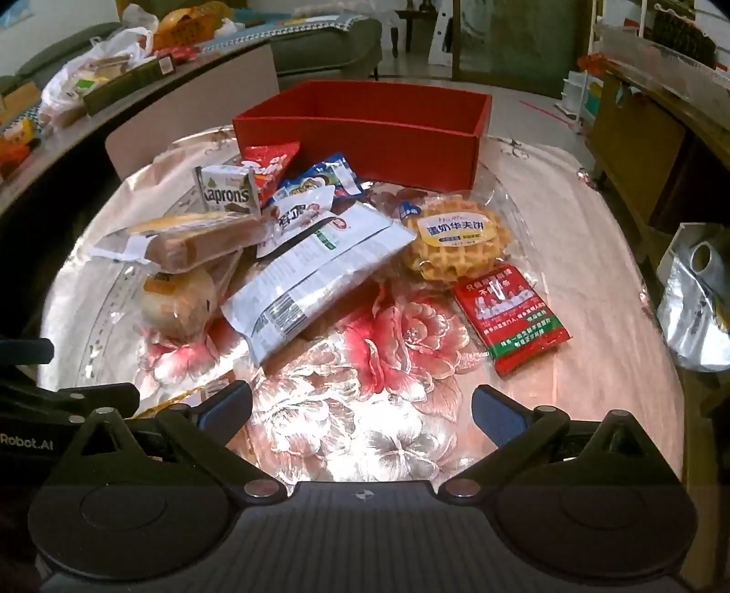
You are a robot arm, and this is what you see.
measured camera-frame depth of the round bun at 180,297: 0.214 m.
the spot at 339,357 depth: 0.222 m.
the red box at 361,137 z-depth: 0.305 m.
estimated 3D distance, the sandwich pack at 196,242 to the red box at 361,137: 0.190 m.
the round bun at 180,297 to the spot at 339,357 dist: 0.119 m.
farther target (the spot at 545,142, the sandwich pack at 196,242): The spot at 545,142.
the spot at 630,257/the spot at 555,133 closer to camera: The spot at 630,257.
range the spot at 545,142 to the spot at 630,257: 1.008 m.
